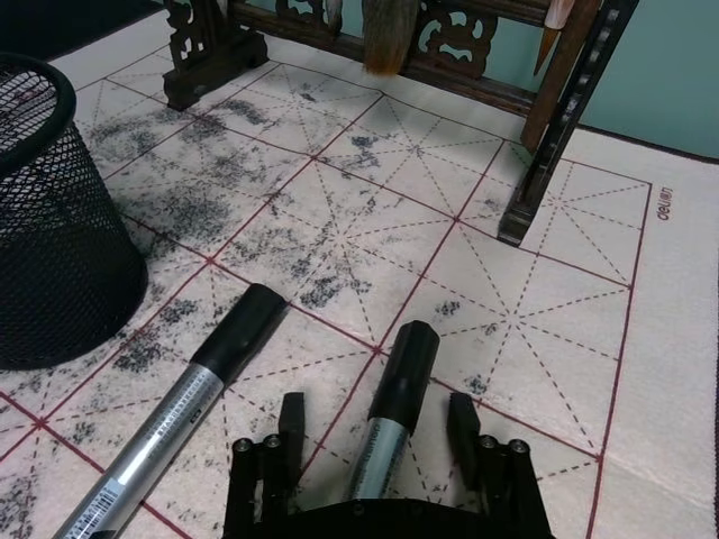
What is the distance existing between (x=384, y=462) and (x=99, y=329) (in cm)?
13.6

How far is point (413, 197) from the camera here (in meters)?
0.269

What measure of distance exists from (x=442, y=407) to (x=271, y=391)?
0.073 meters

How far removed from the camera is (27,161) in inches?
5.31

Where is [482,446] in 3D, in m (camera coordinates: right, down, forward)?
(0.039, 0.056, 0.141)

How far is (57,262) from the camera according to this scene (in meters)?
0.164

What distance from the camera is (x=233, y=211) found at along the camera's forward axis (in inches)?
10.04

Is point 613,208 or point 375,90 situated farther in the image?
point 375,90

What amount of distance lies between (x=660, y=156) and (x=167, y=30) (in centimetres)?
41.2

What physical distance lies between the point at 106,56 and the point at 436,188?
0.294 m

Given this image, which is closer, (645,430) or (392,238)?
(645,430)

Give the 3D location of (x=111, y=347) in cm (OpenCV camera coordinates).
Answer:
(-11.3, 3.5, 19.8)

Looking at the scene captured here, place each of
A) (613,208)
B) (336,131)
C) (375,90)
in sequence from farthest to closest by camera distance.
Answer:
(375,90), (336,131), (613,208)

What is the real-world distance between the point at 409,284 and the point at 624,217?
0.475 ft

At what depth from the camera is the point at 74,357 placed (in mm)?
193

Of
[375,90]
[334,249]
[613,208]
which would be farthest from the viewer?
[375,90]

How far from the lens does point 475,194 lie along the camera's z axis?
0.898 feet

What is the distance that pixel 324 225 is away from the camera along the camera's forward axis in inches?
9.90

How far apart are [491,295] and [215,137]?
20.8 cm

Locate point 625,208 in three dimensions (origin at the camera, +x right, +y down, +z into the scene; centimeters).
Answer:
(16.3, -3.9, 27.0)

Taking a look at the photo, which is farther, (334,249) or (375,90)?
(375,90)

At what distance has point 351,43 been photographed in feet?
0.888

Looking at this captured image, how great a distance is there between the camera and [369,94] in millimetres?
339
